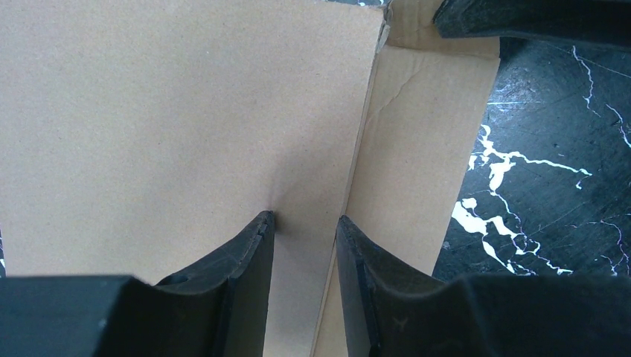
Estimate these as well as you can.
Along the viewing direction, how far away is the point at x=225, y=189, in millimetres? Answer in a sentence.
In this image, the depth of the point at x=225, y=189 is roughly 146 millimetres.
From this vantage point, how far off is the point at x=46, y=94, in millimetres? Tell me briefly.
The point at x=46, y=94 is at a depth of 150 millimetres.
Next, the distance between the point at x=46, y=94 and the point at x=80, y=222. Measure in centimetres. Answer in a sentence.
A straight line from the point at x=46, y=94 to the point at x=80, y=222 would be 6.4 centimetres long.
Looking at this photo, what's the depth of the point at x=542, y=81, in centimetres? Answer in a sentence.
The range from the camera to the point at x=542, y=81 is 16.8 centimetres.
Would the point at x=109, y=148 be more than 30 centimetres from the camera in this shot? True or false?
false
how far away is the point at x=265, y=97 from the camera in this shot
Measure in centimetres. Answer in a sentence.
The point at x=265, y=97 appears at a camera distance of 13.3 centimetres.
